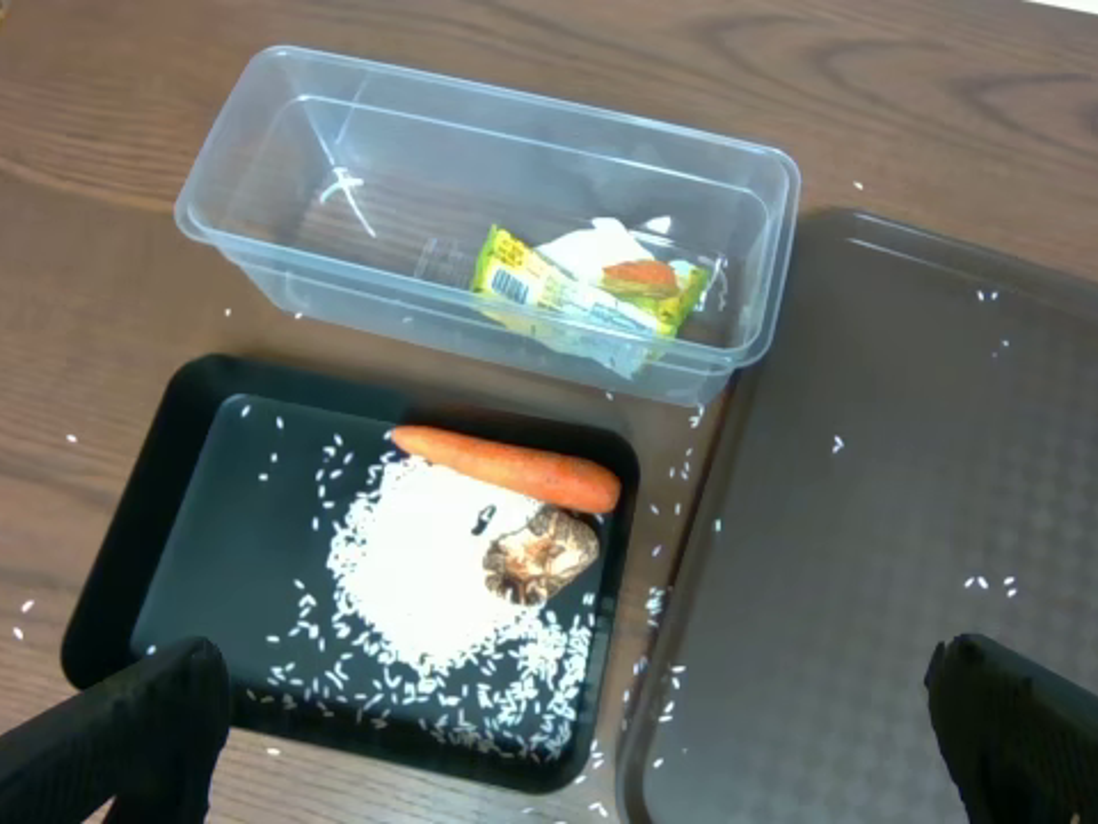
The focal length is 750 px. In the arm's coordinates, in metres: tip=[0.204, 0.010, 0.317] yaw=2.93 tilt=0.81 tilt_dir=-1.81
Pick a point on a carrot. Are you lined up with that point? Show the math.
Carrot: pixel (561, 479)
Spot straight below the gripper: (563, 683)
Error right in the picture ≈ -0.003 m
Error up in the picture ≈ 0.106 m
Picture right, in the arm's axes = (cos(yaw), sin(yaw)) = (cos(2.93), sin(2.93)) = (-0.978, 0.210)
Picture up, in the arm's axes = (-sin(yaw), cos(yaw)) = (-0.210, -0.978)
Move = error right × picture right + error up × picture up = -0.003 × (-0.978, 0.210) + 0.106 × (-0.210, -0.978) = (-0.019, -0.104) m
Target = tip + move = (0.204, 0.010) + (-0.019, -0.104) = (0.185, -0.094) m
Distance to move = √((-0.019)² + (-0.104)²) = 0.106 m
Lined up (within 0.02 m)? 0.106 ≥ 0.02, so no
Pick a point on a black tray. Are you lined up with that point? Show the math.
Black tray: pixel (209, 548)
Spot straight below the gripper: (563, 683)
Error right in the picture ≈ -0.203 m
Error up in the picture ≈ 0.070 m
Picture right, in the arm's axes = (cos(yaw), sin(yaw)) = (cos(2.93), sin(2.93)) = (-0.978, 0.210)
Picture up, in the arm's axes = (-sin(yaw), cos(yaw)) = (-0.210, -0.978)
Move = error right × picture right + error up × picture up = -0.203 × (-0.978, 0.210) + 0.070 × (-0.210, -0.978) = (0.184, -0.111) m
Target = tip + move = (0.204, 0.010) + (0.184, -0.111) = (0.388, -0.101) m
Distance to move = √(0.184² + (-0.111)²) = 0.215 m
Lined up (within 0.02 m)? 0.215 ≥ 0.02, so no
